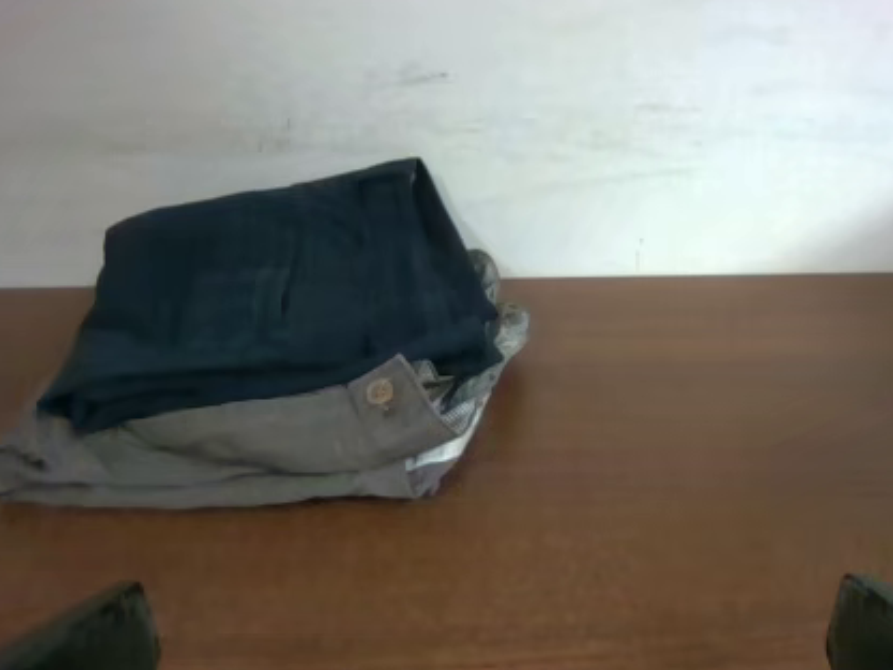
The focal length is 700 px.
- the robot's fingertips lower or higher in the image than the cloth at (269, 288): Lower
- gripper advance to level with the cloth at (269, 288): 34.6 cm
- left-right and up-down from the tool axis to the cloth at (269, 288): Left 14.5 cm; down 7.6 cm
